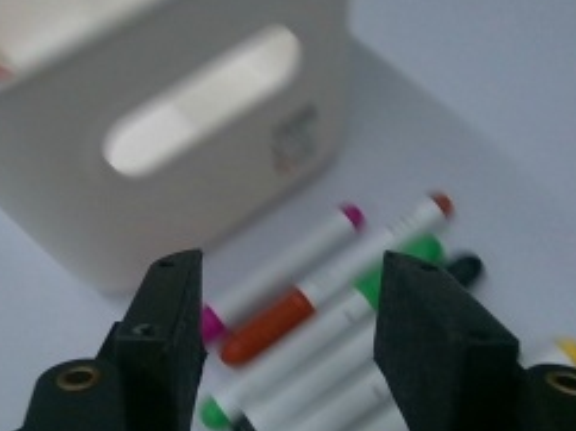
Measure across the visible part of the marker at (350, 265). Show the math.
Real size: about 13.5 cm
Endpoints: (222, 357), (447, 198)
Size in the image = sqrt((447 - 222)^2 + (357 - 198)^2) = 276 px
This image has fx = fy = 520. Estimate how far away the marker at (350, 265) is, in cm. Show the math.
Distance from the camera = focal length * real size / size in the image = 520 * 13.5 / 276 = 25.4 cm
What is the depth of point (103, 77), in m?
0.16
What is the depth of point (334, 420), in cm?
21.3
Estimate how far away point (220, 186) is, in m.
0.23
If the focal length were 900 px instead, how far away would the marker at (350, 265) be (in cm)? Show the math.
Distance from the camera = focal length * real size / size in the image = 900 * 13.5 / 276 = 44.0 cm
